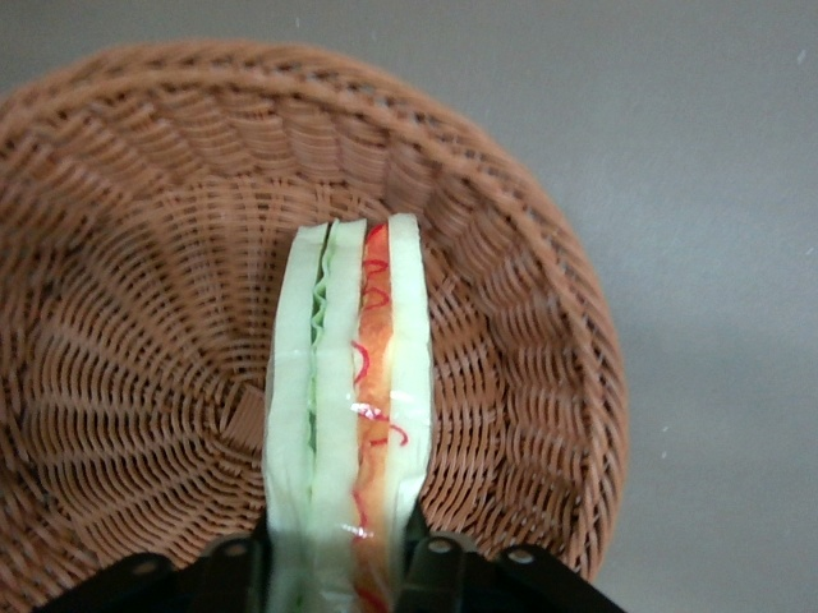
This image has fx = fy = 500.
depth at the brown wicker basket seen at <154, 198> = 20 cm
